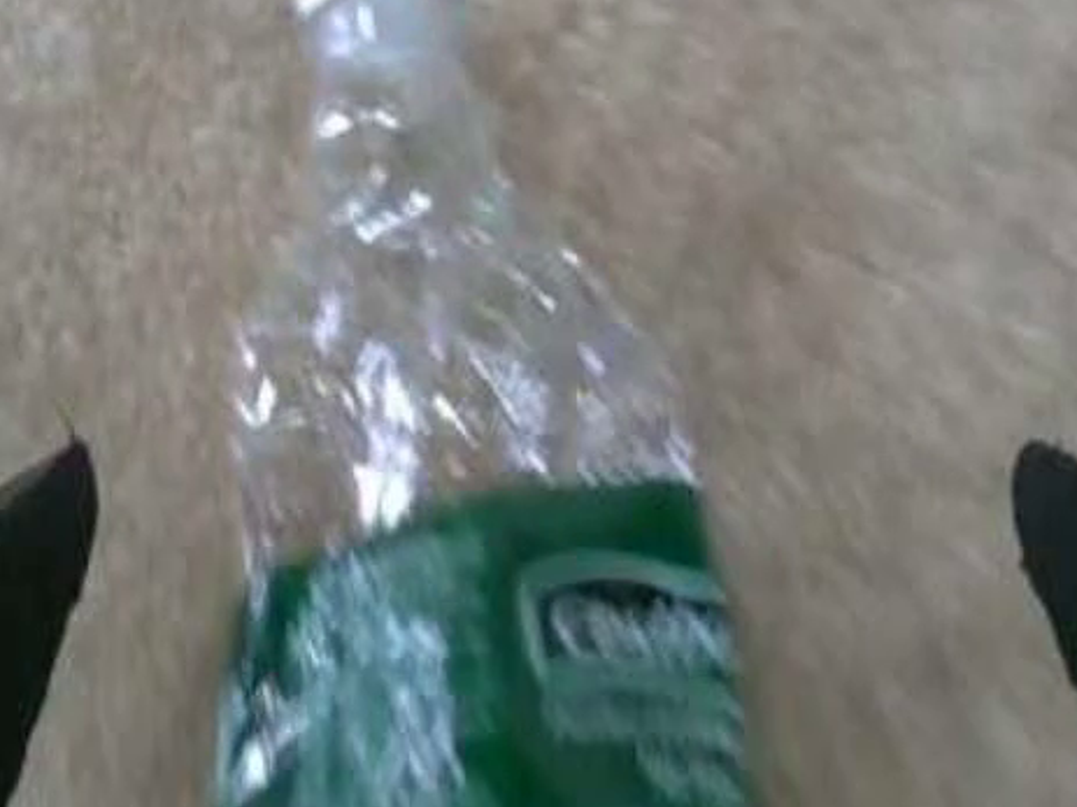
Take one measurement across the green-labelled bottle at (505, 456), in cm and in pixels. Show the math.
Physical size: about 9.1 cm
Opposite edges: (235, 462), (693, 452)
Apparent size = sqrt((693 - 235)^2 + (462 - 452)^2) = 458 px
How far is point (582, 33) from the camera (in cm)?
26.3
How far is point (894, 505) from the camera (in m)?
0.21
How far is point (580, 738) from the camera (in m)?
0.18
